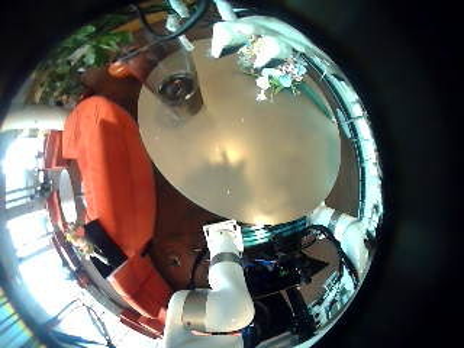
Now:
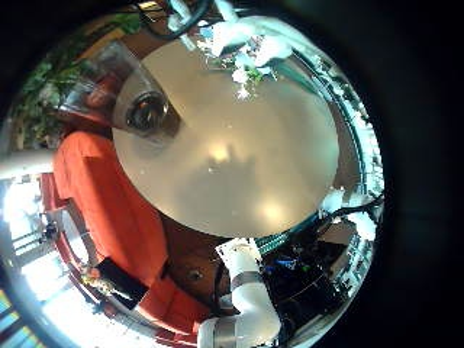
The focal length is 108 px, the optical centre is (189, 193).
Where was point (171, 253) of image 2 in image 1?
[157, 233]
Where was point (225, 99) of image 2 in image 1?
[245, 98]
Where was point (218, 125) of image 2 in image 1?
[233, 116]
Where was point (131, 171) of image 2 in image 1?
[146, 135]
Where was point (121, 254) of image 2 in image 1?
[110, 219]
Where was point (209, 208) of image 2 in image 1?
[208, 183]
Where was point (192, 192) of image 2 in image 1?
[196, 165]
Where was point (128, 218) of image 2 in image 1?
[126, 186]
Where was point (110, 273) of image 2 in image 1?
[95, 236]
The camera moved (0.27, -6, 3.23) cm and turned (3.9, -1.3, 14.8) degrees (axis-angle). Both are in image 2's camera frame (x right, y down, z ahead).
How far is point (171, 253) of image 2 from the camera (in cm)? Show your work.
Same point in image 1: (157, 233)
Lens distortion: too large to triangulate
Estimated depth ≈ 118.1 cm
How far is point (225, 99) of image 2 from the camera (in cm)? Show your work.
Same point in image 1: (245, 98)
Lens distortion: too large to triangulate
Estimated depth ≈ 22.9 cm
